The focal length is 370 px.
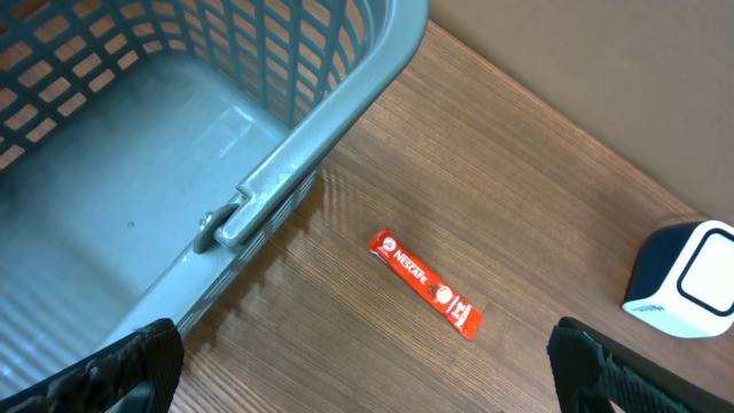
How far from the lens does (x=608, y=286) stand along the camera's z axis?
18.24 inches

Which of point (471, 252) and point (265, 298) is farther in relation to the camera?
point (471, 252)

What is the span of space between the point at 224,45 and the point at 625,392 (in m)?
0.414

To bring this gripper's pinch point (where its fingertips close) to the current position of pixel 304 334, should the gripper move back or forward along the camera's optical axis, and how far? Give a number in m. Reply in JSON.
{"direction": "forward", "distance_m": 0.302}

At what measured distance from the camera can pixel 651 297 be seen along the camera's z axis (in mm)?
415

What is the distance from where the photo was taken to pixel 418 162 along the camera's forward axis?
1.539 ft

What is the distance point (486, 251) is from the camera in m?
0.452

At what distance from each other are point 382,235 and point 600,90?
0.329 meters

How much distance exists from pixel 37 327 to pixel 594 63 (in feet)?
2.131

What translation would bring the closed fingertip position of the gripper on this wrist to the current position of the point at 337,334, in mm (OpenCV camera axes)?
(-31, 104, 307)

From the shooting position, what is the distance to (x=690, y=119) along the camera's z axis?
42.0 centimetres

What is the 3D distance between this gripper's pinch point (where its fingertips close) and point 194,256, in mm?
77

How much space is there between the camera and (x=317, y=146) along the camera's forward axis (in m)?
0.142

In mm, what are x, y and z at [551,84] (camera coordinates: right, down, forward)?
(247, -165, 498)

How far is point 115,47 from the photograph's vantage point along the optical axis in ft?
1.291

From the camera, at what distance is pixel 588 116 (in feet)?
1.651

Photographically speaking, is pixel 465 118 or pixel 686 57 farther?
pixel 465 118

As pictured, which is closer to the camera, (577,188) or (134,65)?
(134,65)

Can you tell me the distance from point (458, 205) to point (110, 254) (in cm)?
38.4

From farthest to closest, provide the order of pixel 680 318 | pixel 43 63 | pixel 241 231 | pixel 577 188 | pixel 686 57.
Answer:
pixel 577 188, pixel 680 318, pixel 686 57, pixel 43 63, pixel 241 231

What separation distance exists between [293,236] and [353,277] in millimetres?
82

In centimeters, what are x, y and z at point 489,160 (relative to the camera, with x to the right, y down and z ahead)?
(15.9, -6.1, 48.5)

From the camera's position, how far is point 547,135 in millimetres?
508

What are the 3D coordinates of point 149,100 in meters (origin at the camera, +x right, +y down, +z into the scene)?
(-0.242, -0.119, 0.411)

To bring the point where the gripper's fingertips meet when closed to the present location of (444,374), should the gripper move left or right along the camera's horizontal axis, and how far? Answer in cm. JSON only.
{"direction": "right", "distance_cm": 8.5}

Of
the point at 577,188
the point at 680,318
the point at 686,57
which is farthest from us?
the point at 577,188

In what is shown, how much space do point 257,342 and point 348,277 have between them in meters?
0.117
